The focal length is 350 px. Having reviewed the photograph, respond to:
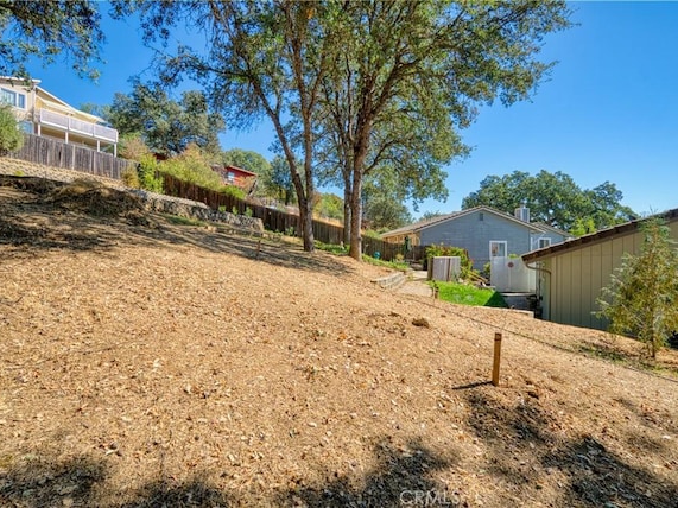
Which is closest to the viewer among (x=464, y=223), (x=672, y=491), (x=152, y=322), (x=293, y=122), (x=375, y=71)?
(x=672, y=491)

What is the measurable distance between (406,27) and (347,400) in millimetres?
8882

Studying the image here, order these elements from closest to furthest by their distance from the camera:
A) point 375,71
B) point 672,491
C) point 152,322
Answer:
point 672,491 < point 152,322 < point 375,71

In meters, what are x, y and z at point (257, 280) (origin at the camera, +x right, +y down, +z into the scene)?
(-1.23, 0.40, 5.27)

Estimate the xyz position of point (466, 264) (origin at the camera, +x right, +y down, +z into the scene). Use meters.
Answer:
(6.77, 0.53, 18.33)

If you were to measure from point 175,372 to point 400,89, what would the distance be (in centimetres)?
1123

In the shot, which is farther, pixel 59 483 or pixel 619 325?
pixel 619 325

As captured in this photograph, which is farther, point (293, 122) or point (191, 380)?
point (293, 122)

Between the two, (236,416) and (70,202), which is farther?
(70,202)

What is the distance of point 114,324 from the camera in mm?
3123

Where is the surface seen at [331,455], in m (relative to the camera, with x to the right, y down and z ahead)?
(-0.04, 1.26, 2.18)

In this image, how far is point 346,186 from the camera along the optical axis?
57.1 ft

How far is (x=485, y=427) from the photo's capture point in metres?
2.69

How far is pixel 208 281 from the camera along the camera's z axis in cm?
457

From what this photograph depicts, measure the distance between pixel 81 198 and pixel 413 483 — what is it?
7.88 meters

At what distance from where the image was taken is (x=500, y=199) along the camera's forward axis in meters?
58.0

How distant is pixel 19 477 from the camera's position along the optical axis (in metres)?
1.69

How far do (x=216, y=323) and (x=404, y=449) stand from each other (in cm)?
215

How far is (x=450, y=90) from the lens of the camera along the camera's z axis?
394 inches

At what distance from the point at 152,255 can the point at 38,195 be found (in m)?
4.16

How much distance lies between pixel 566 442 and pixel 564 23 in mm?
10315

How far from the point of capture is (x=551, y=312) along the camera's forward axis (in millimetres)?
10176

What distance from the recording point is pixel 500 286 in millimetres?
16403
